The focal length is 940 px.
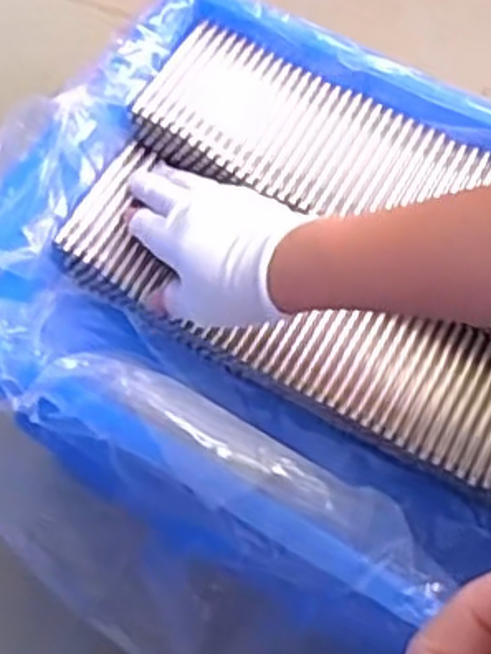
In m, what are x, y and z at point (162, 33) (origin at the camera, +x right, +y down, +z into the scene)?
(-0.058, -0.204, 0.639)

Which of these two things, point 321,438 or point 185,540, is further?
point 321,438

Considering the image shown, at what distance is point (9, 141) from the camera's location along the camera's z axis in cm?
57.9

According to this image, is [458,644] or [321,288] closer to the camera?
[458,644]

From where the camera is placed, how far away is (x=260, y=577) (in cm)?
50.6

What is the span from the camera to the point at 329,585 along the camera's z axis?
1.592ft

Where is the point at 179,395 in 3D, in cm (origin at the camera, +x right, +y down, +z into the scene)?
(-3.6, 3.7, 52.2)

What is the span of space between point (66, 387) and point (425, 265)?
205 millimetres

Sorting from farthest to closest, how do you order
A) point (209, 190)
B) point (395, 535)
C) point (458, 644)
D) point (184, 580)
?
point (209, 190) → point (184, 580) → point (395, 535) → point (458, 644)

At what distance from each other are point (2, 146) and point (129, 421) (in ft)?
0.64

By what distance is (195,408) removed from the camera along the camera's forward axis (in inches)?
20.48

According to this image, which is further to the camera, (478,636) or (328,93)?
(328,93)

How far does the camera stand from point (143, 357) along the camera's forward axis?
2.132ft

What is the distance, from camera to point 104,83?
596 millimetres

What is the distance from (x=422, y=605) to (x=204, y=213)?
0.846 ft

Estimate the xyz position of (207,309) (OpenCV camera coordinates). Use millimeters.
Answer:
(-22, -11, 563)

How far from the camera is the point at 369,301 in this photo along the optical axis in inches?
19.71

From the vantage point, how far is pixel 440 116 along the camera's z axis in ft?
1.97

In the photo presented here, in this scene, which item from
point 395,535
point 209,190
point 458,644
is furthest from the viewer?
point 209,190

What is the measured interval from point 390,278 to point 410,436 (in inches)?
5.32

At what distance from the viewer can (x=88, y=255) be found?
25.13 inches

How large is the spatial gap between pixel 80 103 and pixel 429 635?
41.3 centimetres

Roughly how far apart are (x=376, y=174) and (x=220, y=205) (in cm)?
10.6
